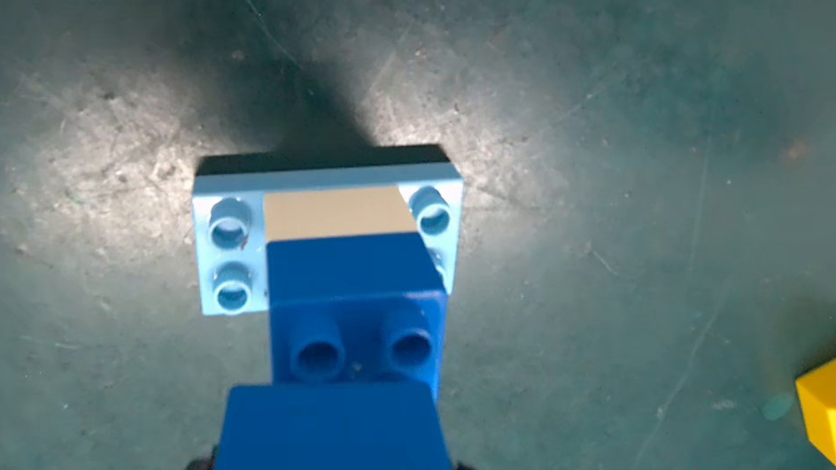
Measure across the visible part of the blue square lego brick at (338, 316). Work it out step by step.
True size ≈ 2.9 cm
Opposite edges: (270, 318), (445, 314)
Apparent size = √((445 − 270)² + (318 − 314)²) = 175 px
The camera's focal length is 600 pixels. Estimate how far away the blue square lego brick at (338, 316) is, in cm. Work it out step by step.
Depth = focal length × true size / apparent size = 600 × 2.9 / 175 = 9.9 cm
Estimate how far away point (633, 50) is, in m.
0.140
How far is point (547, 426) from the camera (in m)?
0.187
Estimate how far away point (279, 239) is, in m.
0.112
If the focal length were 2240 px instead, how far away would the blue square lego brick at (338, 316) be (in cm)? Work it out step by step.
Depth = focal length × true size / apparent size = 2240 × 2.9 / 175 = 37.1 cm
